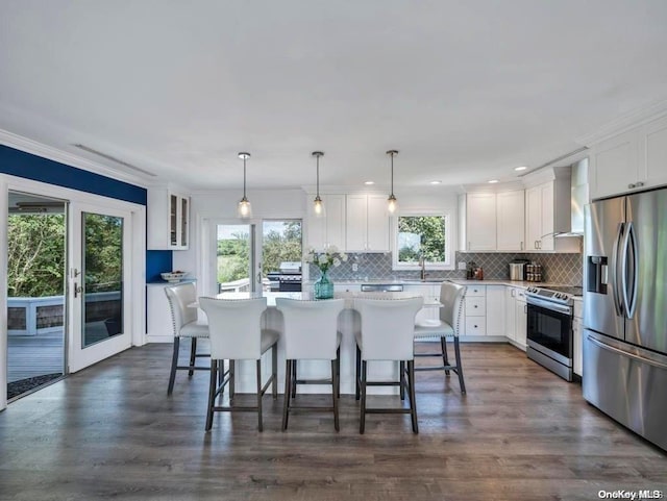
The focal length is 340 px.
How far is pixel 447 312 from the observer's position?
3.59 meters

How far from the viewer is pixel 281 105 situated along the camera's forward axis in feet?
8.06

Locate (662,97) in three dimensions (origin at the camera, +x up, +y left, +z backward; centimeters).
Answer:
(103, -222, -232)

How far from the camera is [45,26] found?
63.3 inches

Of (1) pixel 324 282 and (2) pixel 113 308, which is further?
(2) pixel 113 308

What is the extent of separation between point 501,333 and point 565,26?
4.41 metres

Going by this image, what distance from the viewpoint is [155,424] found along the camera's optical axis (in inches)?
109

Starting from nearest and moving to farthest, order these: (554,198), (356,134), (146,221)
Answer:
(356,134), (554,198), (146,221)

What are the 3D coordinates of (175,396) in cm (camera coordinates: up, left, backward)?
(-140, 152, -329)

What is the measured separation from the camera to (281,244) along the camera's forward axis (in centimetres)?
586

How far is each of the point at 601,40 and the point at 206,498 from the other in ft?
10.6

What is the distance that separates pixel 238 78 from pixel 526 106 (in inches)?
79.7

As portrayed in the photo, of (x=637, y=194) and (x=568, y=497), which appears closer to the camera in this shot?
(x=568, y=497)

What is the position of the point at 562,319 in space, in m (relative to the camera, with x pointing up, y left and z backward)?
(-0.75, -2.48, -3.73)

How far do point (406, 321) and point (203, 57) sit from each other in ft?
7.19

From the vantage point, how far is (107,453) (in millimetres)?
2379

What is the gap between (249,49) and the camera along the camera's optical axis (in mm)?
1789

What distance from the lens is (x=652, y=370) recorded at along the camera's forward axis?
2.40 metres

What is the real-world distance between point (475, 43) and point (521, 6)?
27 centimetres

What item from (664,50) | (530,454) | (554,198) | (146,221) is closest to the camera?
(664,50)

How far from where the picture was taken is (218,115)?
8.60ft

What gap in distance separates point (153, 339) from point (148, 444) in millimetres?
2997

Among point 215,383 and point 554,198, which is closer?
point 215,383
